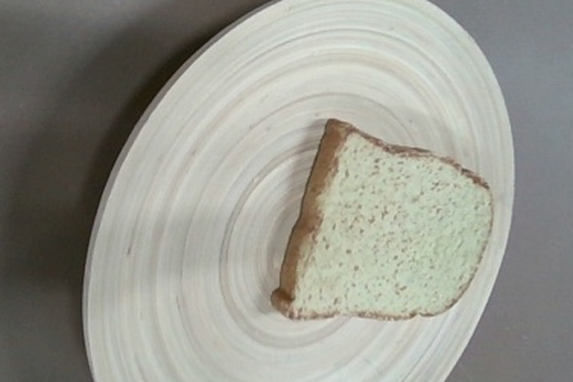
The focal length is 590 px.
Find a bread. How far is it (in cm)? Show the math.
Pixel: (389, 235)
Opposite edges: (364, 315), (417, 149)
Span in the image = √((417 − 364)² + (315 − 149)²) = 174 px
Real span ≈ 11.0 cm
Distance = focal length × real span ÷ span in the image = 590 × 11.0 ÷ 174 = 37.3 cm
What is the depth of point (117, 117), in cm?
29.0
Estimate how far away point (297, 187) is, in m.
0.35
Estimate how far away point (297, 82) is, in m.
0.31
